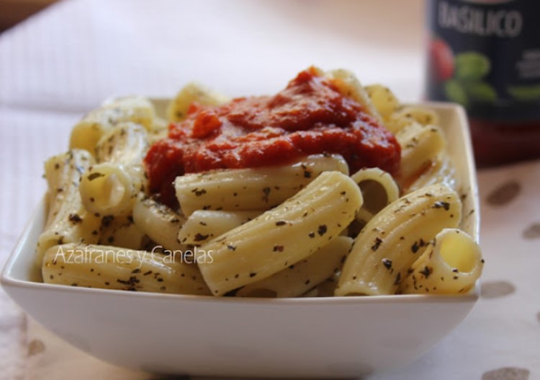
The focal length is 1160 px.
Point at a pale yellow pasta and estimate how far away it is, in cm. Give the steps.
Pixel: (250, 184)
Opposite edges: (177, 197), (347, 166)
Span in the image = sqrt((347 - 177)^2 + (197 - 166)^2) = 173 px
Actual span: about 4.9 cm
Distance from the camera = focal length * actual span / span in the image = 1160 * 4.9 / 173 = 32.9 cm
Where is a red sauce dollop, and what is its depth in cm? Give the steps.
Pixel: (272, 135)
Opposite edges: (147, 154), (382, 126)
Span in the image = sqrt((382 - 147)^2 + (154 - 126)^2) = 237 px
Actual span: about 7.1 cm
Distance from the camera = focal length * actual span / span in the image = 1160 * 7.1 / 237 = 34.8 cm
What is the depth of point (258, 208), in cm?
32.7
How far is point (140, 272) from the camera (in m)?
0.314
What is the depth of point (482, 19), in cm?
44.7
